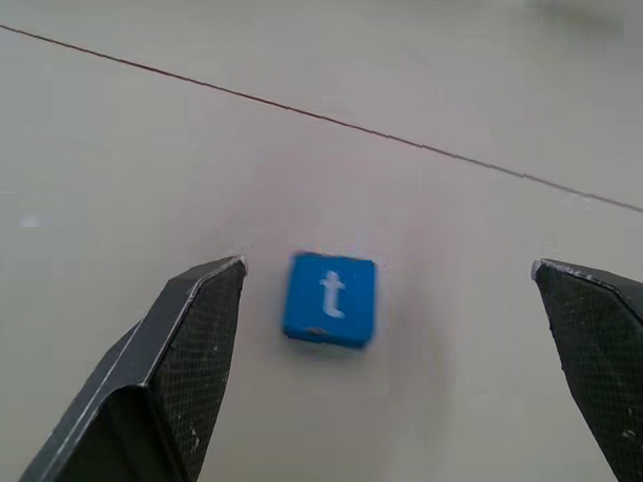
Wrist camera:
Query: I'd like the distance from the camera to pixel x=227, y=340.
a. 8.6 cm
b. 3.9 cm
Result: a
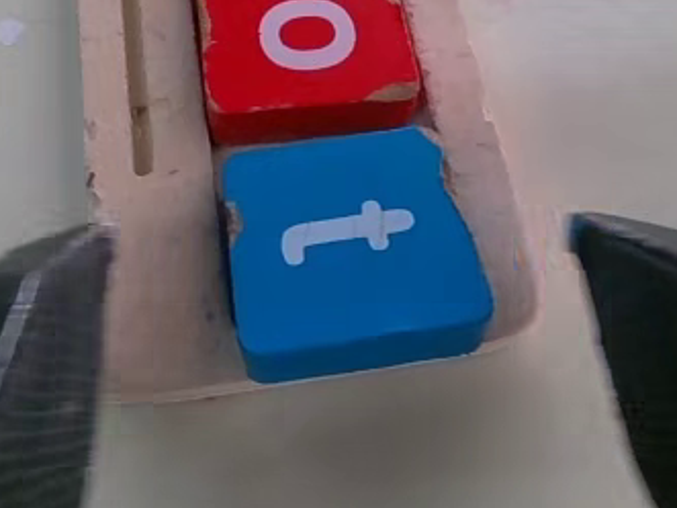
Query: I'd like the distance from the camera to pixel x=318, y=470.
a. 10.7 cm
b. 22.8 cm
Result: a
